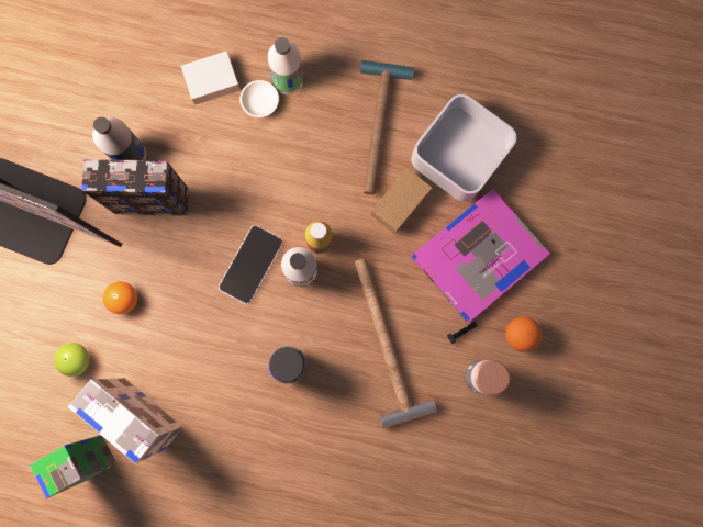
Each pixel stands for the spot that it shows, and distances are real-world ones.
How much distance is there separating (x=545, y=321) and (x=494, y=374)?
0.686ft

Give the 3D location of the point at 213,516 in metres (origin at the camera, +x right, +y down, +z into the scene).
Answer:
(-0.268, 0.493, 1.414)

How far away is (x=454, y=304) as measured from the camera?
4.798 feet

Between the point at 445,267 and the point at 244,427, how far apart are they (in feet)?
1.68

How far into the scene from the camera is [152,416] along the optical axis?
132.0cm

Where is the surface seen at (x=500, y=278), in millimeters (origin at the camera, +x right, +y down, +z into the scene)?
(299, 30, 1470)

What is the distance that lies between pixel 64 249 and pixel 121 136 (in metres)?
0.28

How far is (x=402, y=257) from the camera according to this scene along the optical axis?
1.50 m

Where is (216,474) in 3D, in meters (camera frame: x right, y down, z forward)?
(-0.264, 0.415, 1.425)

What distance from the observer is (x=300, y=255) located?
4.401ft

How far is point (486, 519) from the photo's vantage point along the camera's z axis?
1.43 m

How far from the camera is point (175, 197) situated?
4.525 feet

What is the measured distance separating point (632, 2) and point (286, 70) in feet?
2.54

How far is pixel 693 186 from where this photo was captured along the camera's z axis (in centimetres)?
153.1

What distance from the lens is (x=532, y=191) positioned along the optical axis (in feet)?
4.99

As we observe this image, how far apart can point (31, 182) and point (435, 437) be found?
3.193 feet

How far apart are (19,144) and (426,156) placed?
2.799 ft

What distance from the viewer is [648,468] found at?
4.744 feet
